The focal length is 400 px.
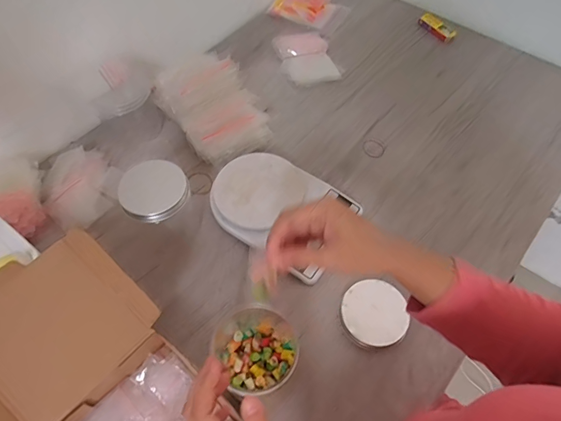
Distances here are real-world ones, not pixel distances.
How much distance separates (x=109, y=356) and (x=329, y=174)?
1.379 ft

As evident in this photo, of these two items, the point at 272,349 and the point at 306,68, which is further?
the point at 306,68

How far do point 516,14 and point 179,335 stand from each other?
1007 mm

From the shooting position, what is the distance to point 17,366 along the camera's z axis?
0.44 meters

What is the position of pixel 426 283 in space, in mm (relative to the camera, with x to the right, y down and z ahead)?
(128, 64, 347)

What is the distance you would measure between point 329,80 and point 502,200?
386 mm

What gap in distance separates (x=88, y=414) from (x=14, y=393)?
3.16 inches

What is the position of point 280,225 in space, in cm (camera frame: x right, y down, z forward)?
(0.0, 1.3, 35.6)

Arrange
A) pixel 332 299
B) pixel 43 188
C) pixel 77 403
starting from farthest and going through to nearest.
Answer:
1. pixel 43 188
2. pixel 332 299
3. pixel 77 403

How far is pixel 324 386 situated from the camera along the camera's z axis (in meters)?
0.50

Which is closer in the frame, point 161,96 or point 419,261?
point 419,261

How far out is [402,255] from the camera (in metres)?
0.35

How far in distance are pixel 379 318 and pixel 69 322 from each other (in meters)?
0.38

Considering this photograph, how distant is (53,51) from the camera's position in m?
0.67

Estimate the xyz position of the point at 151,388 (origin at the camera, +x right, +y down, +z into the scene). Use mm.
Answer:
(-153, 212, 471)

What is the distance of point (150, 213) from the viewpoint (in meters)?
0.52

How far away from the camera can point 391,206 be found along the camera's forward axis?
29.58 inches

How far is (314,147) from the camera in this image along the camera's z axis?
696mm

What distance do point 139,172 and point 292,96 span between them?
0.35 meters

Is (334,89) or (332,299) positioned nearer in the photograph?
(332,299)

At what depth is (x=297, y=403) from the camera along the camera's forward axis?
482 millimetres

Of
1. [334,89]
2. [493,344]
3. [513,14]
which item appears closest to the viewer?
[493,344]

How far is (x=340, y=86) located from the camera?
772mm
